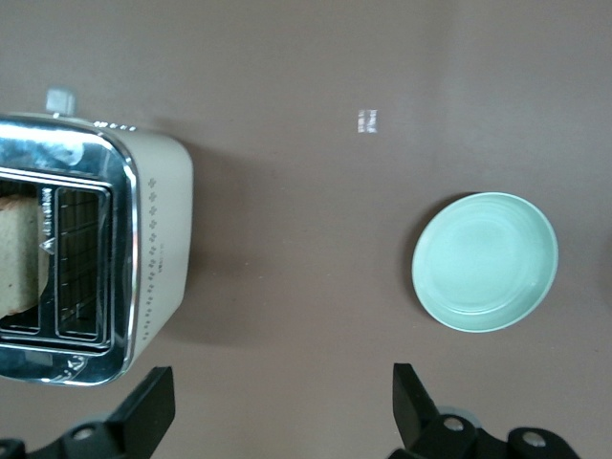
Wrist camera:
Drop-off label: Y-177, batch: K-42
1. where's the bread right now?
It's in the left slot of the toaster.
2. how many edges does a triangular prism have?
9 edges
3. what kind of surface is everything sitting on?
A plain, smooth greyish-brown surface, like a tabletop.
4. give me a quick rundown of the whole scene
A white toaster with a shiny metal top is at the left, partly cut off, with bread in one slot. A round mint-green dish sits on the right, and there's a small shiny patch on the surface above and left of it. Two black gripper fingers poke in from the bottom edge.
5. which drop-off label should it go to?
Y-177
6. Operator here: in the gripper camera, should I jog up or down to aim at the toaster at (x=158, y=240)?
up
